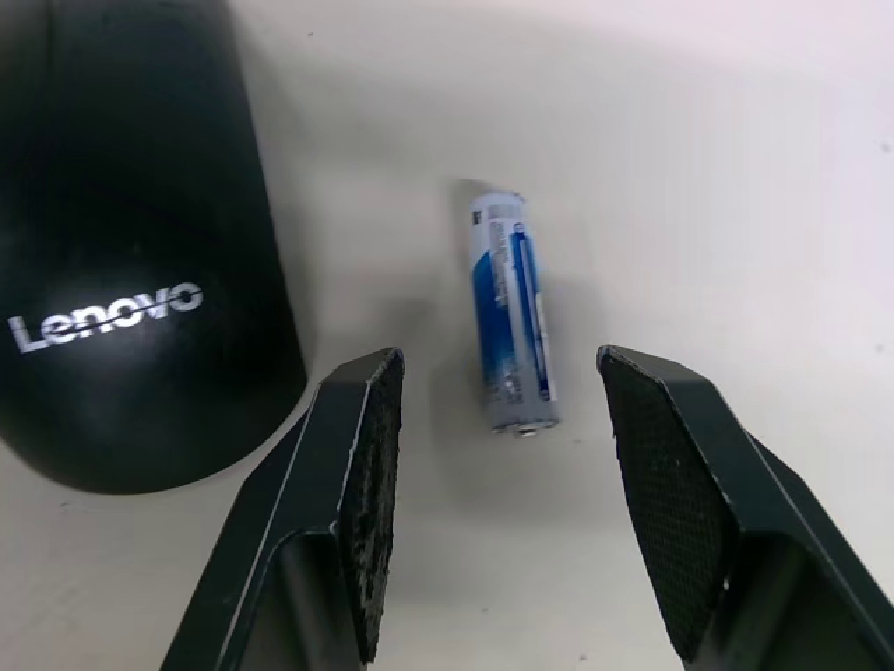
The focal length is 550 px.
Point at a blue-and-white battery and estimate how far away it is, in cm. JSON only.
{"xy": [513, 306], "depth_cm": 11.5}
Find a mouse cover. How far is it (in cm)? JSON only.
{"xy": [133, 238], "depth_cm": 9.4}
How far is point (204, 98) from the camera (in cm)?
10.9
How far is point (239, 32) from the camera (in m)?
0.13
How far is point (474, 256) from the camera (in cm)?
12.3
